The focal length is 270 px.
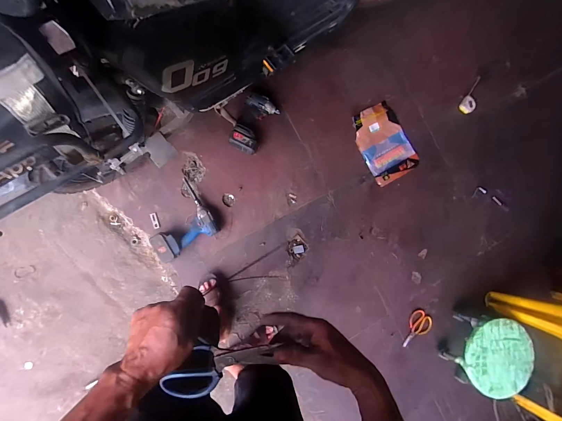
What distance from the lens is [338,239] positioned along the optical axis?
1.171 meters

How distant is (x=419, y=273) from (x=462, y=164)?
0.511 metres

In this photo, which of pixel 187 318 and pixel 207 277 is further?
pixel 207 277

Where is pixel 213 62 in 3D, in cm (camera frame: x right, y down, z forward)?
(-15.5, -34.0, 63.1)

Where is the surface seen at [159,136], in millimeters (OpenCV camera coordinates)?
(-373, -228, 846)

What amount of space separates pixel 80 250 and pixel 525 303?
1.732 m

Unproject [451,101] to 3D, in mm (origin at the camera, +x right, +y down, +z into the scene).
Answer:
(809, -519, 1303)

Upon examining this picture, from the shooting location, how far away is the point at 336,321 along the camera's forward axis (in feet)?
3.689

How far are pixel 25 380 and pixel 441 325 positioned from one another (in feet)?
5.595

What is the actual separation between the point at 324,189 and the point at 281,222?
0.767 feet

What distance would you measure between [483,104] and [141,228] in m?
1.573

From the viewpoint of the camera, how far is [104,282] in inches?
43.43

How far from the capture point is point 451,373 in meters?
1.137

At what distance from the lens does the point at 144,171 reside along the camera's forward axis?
1073 millimetres

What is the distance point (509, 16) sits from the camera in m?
1.116

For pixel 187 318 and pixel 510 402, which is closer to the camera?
pixel 187 318

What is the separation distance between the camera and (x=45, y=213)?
3.518 ft

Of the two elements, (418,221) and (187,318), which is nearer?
(187,318)

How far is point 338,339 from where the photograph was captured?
1.222 feet

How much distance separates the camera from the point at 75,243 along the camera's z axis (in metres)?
1.087

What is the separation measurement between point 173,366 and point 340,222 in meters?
0.939
